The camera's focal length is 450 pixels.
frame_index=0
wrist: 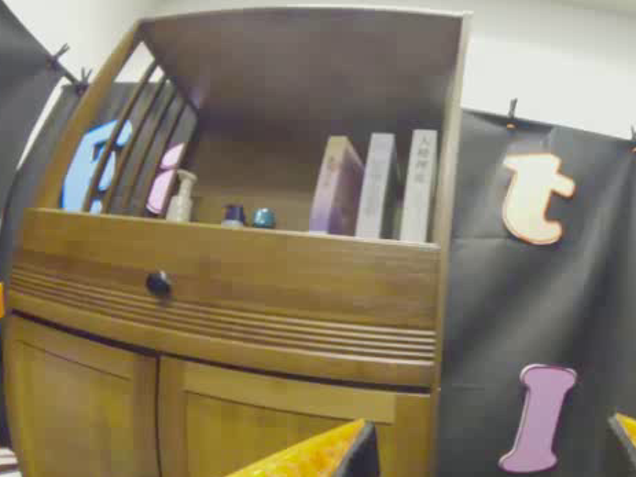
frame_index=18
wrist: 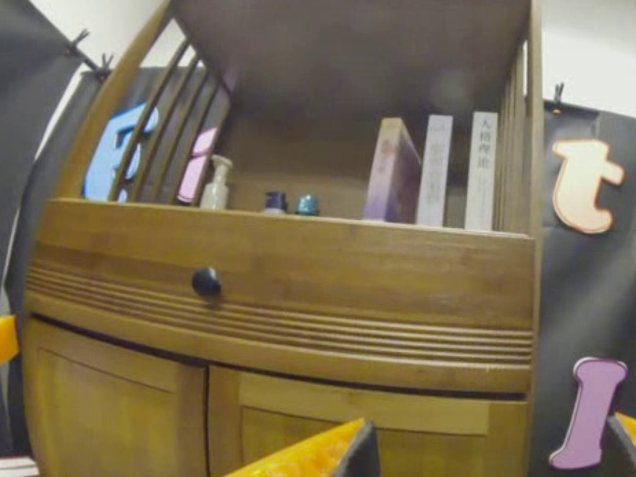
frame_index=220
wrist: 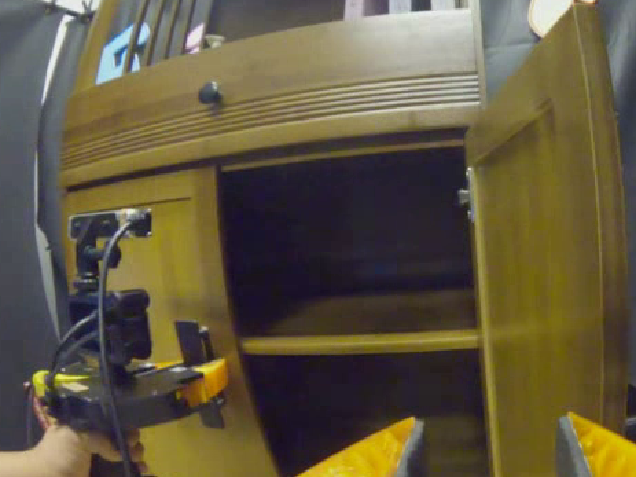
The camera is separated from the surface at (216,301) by 495 millimeters.
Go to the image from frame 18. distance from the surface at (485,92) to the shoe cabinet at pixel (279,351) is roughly 604 millimeters
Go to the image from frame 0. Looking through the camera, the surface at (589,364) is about 812 millimeters away.
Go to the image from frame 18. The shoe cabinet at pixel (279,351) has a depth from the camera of 350 millimeters.
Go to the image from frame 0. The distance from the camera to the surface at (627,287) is 851 millimeters.
